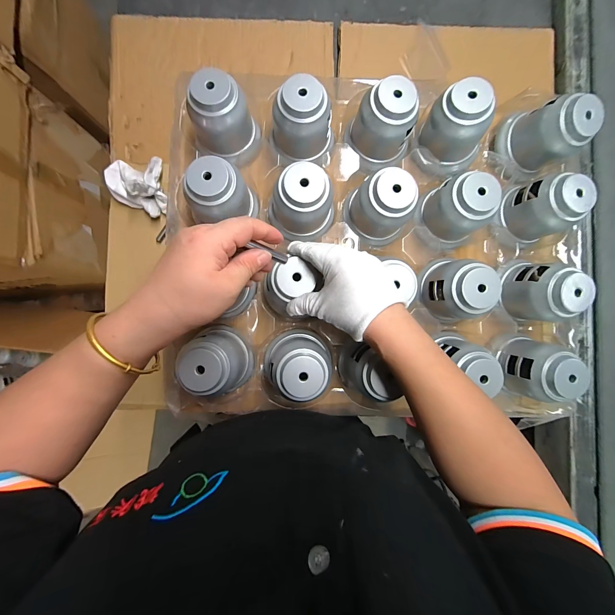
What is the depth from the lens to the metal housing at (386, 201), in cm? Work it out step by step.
Edges: (409, 172), (358, 233)
Physical size across the line of sight ≈ 10.2 cm
Size in pixels = √((409 − 358)² + (233 − 172)²) = 80 px
Focal length ≈ 270 px
Distance from the camera = focal length × physical size / size in pixels = 270 × 10.2 / 80 = 34.4 cm
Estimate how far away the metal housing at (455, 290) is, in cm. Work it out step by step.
Edges: (419, 290), (501, 290)
Physical size across the line of sight ≈ 10.4 cm
Size in pixels = 501 − 419 = 82 px
Distance from the camera = focal length × physical size / size in pixels = 270 × 10.4 / 82 = 34.2 cm
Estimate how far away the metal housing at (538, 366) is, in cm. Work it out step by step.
Edges: (497, 356), (590, 383)
Physical size across the line of sight ≈ 12.4 cm
Size in pixels = √((590 − 497)² + (383 − 356)²) = 97 px
Distance from the camera = focal length × physical size / size in pixels = 270 × 12.4 / 97 = 34.5 cm
